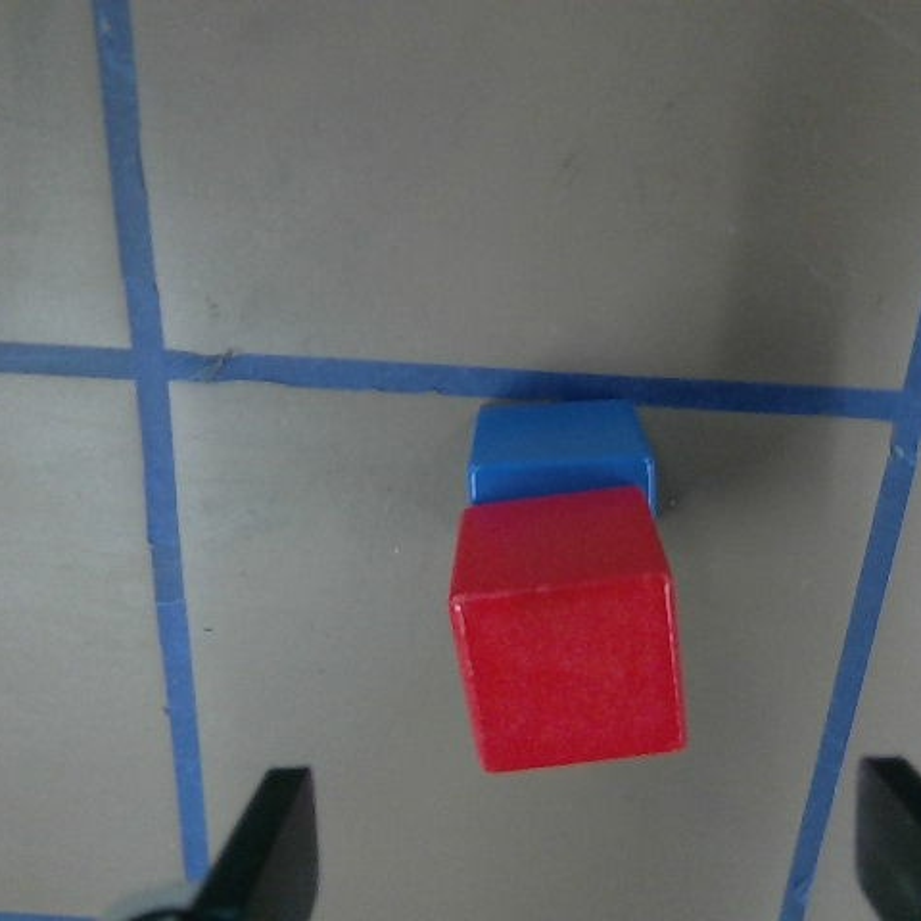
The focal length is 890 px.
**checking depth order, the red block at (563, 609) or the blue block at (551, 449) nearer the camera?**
The red block

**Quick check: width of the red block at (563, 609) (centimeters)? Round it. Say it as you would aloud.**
Five centimetres

